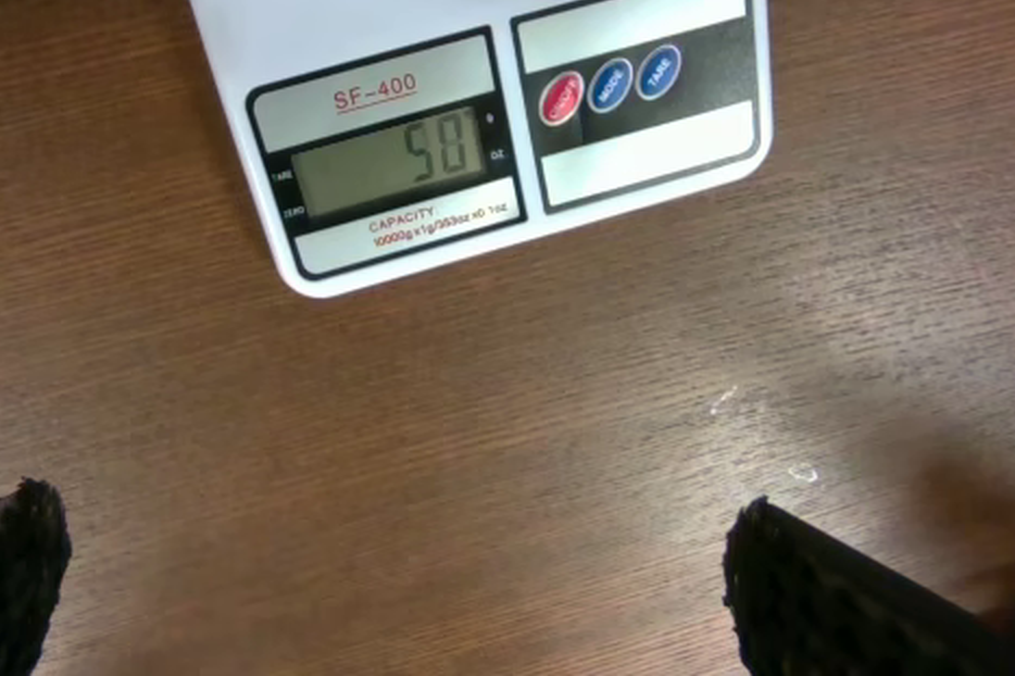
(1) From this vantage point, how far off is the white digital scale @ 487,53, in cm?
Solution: 19.0
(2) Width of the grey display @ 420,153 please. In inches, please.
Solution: 0.7
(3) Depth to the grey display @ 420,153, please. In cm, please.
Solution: 19.6
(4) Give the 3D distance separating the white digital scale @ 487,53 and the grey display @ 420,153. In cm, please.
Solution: 3.2
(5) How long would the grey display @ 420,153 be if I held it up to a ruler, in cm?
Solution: 5.1
